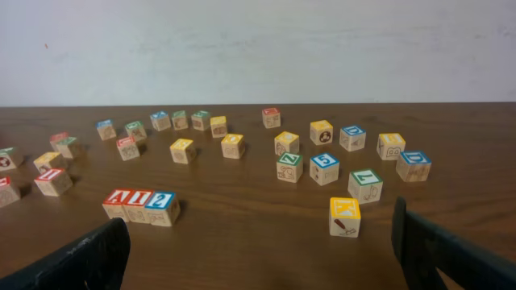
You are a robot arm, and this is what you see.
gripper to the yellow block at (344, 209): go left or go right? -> right
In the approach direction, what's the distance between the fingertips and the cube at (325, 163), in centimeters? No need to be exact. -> ~24 cm
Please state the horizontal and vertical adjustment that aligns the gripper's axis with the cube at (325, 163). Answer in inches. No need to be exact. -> 4 in to the right / 4 in down
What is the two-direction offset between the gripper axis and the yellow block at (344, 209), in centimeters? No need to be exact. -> 10 cm to the right / 11 cm down
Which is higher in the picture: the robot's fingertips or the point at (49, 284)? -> the robot's fingertips
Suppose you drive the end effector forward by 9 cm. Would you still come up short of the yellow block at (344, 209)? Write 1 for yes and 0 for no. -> 1
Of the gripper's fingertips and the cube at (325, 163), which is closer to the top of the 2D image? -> the cube at (325, 163)
